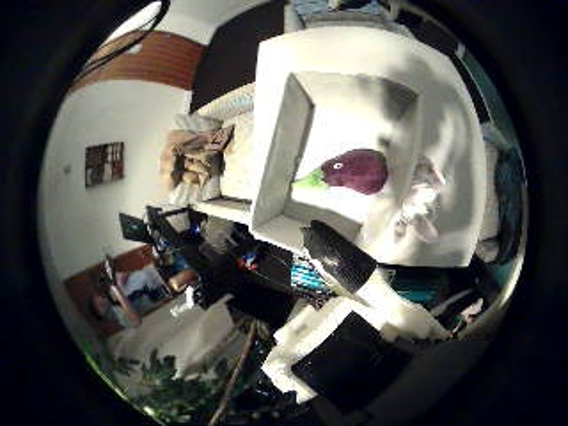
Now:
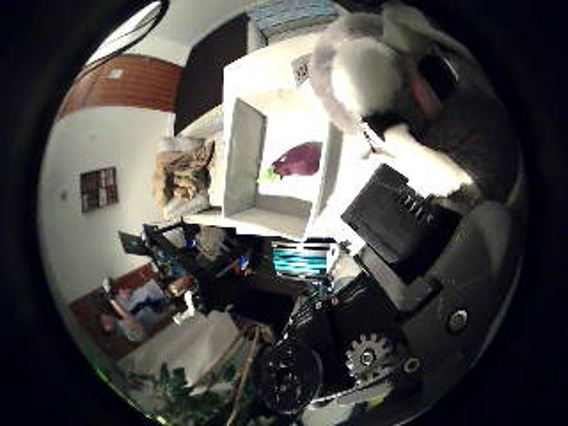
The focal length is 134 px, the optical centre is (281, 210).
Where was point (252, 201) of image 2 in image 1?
[282, 207]
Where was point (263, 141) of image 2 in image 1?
[307, 135]
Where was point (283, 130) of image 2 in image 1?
[336, 126]
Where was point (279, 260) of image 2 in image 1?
[296, 271]
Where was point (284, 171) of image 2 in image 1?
[336, 181]
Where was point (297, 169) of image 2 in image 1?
[356, 184]
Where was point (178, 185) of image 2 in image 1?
[188, 169]
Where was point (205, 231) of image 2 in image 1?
[212, 221]
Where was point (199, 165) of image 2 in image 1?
[214, 150]
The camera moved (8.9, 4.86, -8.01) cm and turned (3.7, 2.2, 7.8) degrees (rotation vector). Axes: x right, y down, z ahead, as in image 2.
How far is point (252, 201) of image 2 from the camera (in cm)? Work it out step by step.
In image 1: (282, 207)
Lens distortion: small
Corrected for the turn = (282, 207) rotated by (-3.7, -2.2, -7.8) degrees = (277, 216)
Parallax in x = 277 - 252 = 25 px
Pixels from centre = 277 - 281 = -4 px
Depth = (focal length * move right - pixels from centre * move ahead) / parallax = (134 * 8.9 - (-4) * (-8.01)) / 25 = (1192.6 - 32.04) / 25 = 1160.56 / 25 = 46.4 cm
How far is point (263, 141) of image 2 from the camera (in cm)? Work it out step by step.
In image 1: (307, 135)
Lens distortion: too large to triangulate
Depth by eye: about 41.9 cm
